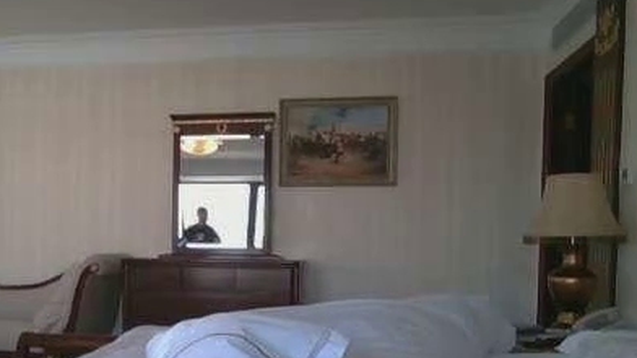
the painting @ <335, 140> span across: 2.5 feet
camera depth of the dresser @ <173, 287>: 13.5 feet
